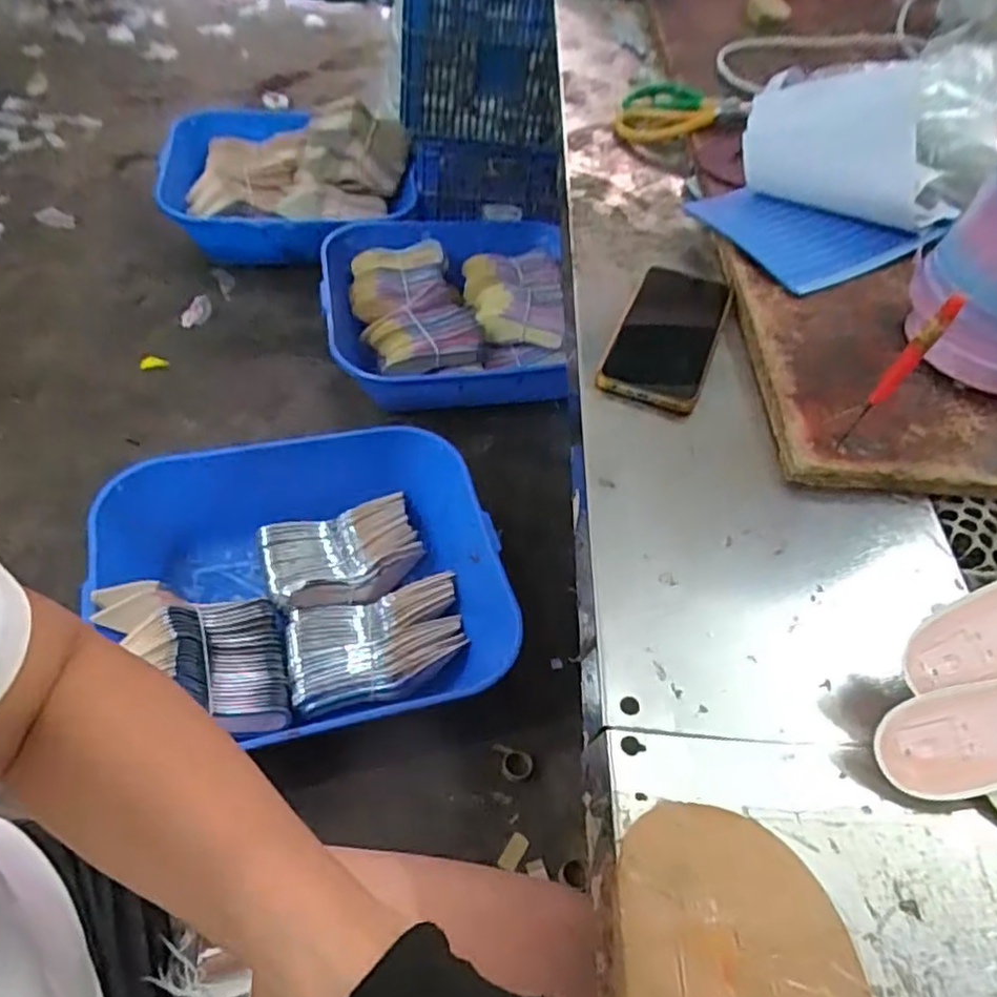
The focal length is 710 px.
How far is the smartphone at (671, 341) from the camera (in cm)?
55.4
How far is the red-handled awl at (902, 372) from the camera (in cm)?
42.6
